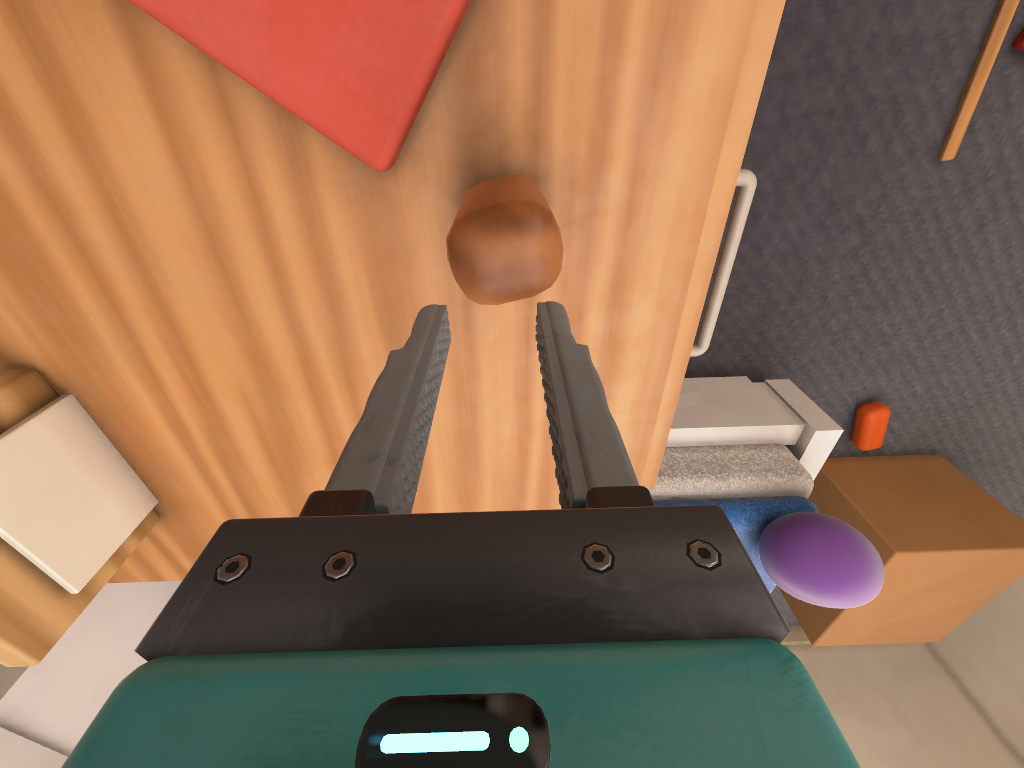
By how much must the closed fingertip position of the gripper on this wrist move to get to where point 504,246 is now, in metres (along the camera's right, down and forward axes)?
(0.004, -0.038, 0.019)

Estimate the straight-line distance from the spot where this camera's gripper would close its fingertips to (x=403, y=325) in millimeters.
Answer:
204

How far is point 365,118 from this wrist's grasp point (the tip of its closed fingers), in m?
0.173

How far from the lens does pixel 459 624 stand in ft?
0.163

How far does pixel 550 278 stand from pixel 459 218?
54mm

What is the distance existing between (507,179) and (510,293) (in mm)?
96

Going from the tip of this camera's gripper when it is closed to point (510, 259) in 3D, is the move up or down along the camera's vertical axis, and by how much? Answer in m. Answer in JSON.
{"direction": "up", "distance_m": 0.033}

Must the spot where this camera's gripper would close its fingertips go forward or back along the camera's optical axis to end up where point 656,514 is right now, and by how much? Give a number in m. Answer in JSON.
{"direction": "back", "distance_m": 0.104}

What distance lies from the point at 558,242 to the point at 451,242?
52mm

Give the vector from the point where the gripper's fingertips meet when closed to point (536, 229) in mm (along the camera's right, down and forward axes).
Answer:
(19, -46, 18)

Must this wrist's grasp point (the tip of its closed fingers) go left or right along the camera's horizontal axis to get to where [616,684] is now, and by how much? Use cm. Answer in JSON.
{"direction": "right", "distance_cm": 1.9}

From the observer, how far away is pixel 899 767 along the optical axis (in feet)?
6.722

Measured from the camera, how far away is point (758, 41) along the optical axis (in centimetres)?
30.6

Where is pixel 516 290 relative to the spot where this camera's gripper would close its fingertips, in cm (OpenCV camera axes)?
(1.0, -2.1, 3.3)

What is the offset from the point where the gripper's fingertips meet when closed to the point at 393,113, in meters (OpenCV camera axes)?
(-0.063, -0.137, 0.072)

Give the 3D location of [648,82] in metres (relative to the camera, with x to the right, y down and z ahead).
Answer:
(0.088, -0.195, 0.255)

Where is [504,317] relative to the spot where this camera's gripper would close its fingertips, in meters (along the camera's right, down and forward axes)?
(0.001, -0.032, 0.180)

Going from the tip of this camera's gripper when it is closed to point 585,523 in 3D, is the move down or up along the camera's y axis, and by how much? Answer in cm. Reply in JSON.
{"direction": "down", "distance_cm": 4.8}

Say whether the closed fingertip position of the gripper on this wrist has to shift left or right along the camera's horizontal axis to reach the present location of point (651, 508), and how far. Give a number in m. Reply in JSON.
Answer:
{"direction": "right", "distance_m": 0.030}

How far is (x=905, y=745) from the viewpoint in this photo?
2.118 meters
